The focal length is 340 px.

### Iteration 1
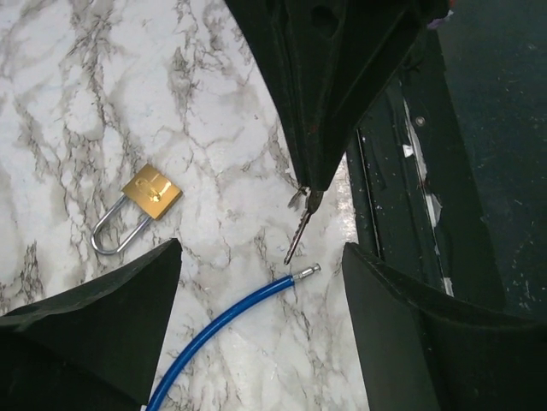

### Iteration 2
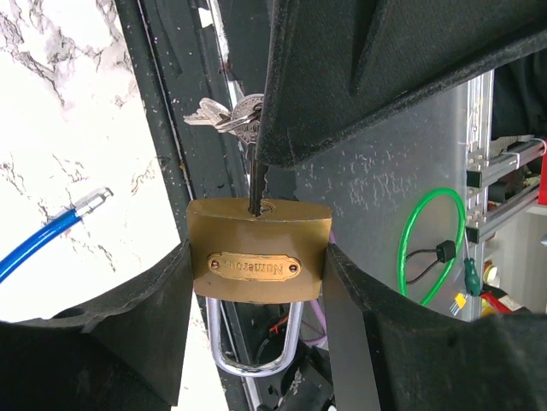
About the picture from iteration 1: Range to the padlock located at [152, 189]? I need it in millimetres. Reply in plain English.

It's roughly 388mm from the lens.

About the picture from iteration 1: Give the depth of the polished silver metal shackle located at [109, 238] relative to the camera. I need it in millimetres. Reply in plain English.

About 389mm.

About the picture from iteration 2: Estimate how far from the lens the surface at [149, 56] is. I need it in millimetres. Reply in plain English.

Looks like 295mm.

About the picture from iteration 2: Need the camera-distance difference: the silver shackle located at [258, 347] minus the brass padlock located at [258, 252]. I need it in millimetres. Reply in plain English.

Close to 285mm.

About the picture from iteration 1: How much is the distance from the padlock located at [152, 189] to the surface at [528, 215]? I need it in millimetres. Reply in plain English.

They're about 438mm apart.

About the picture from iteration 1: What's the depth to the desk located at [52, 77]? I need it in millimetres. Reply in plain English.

The camera is 449mm from the desk located at [52, 77].

